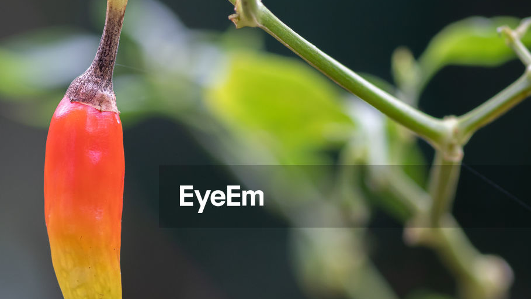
Looking at this picture, how long is the green stem at 356,82 in centimeters? Answer: 2.4 centimetres.
